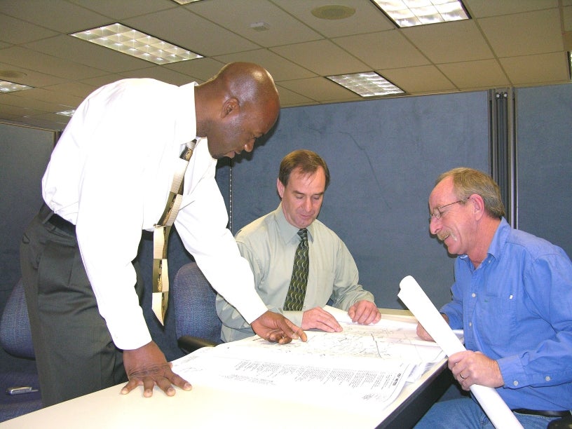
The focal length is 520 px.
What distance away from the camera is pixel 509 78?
6738 millimetres

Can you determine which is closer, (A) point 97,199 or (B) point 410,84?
(A) point 97,199

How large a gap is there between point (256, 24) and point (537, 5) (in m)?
2.45

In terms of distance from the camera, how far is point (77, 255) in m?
1.41

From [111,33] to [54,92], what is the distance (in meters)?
2.94

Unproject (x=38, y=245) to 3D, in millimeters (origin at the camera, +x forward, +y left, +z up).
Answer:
(1415, 674, -85)

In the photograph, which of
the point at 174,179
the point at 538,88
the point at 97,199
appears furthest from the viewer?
the point at 538,88

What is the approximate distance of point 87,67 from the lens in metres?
6.46

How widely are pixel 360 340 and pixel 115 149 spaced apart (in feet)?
2.81

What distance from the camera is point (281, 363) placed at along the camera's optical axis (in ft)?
4.07

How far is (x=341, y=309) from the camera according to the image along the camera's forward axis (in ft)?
6.90

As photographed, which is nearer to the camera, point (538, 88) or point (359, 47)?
point (538, 88)

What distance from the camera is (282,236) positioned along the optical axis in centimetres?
214

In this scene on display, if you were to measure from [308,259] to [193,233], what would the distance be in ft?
1.99

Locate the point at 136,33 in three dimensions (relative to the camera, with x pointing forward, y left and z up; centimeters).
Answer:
(534, 154, 187)

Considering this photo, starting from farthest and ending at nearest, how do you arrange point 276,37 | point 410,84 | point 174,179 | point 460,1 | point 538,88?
point 410,84 > point 276,37 > point 460,1 > point 538,88 > point 174,179

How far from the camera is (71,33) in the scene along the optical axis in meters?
5.26

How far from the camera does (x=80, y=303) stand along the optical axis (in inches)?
55.9

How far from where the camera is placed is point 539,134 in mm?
1964

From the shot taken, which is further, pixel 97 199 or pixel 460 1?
pixel 460 1

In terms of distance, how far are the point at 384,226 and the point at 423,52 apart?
13.6 ft

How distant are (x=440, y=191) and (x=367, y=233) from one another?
640 mm

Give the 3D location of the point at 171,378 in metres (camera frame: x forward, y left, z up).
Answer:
(1.09, 0.24, -0.34)
